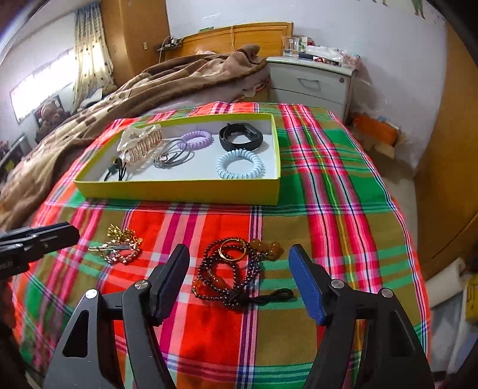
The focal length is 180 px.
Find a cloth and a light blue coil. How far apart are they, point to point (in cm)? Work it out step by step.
Cloth: pixel (336, 207), depth ~ 16.7 cm
Light blue coil: pixel (236, 154), depth ~ 22.4 cm
Offset across the image ~ 11.9 cm
Depth offset = 22.4 - 16.7 = 5.7 cm
Straight-line distance = sqrt(offset across the image**2 + depth offset**2) = sqrt(11.9**2 + 5.7**2) = 13.2 cm
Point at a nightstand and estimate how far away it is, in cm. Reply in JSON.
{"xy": [299, 81], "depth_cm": 68.1}
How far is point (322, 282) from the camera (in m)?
0.073
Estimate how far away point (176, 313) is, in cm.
11.3
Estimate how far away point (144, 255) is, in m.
0.147
